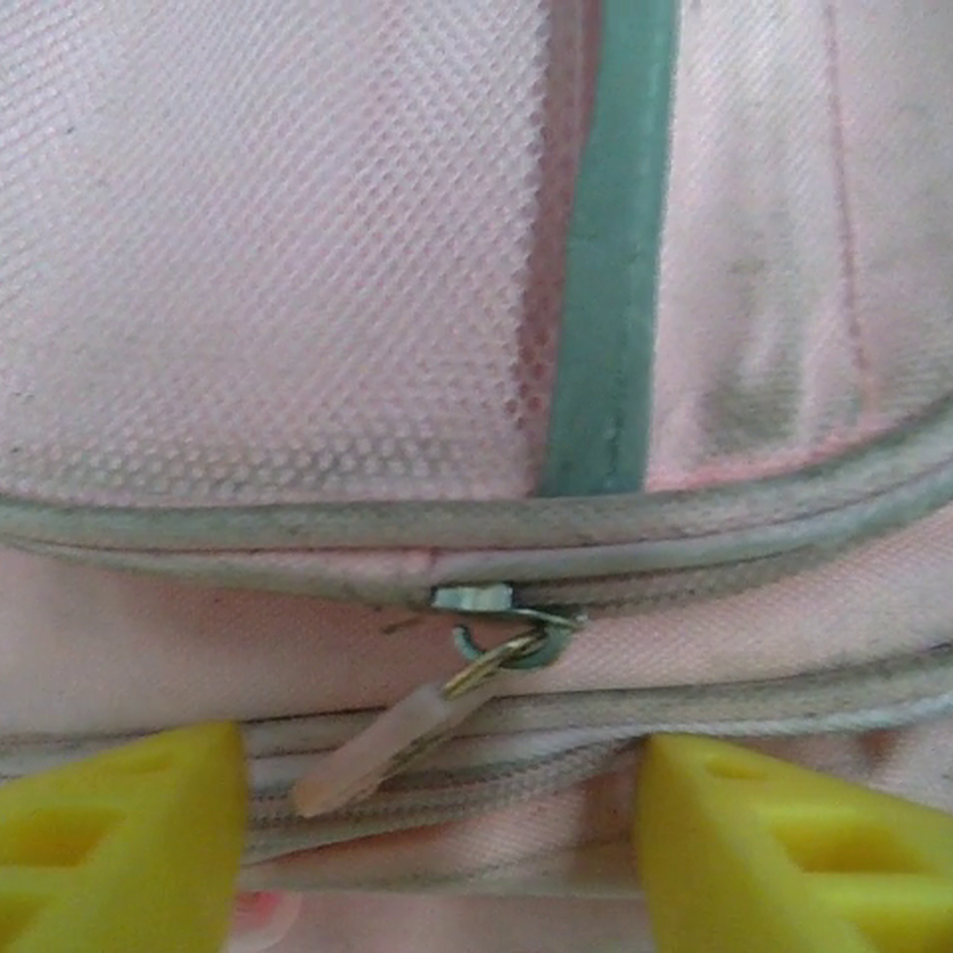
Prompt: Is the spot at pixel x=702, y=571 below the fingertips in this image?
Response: no

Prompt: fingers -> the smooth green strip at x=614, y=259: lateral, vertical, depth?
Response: right by 0.016 m, then up by 0.059 m, then forward by 0.003 m

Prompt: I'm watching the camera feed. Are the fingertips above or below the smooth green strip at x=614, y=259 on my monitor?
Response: below

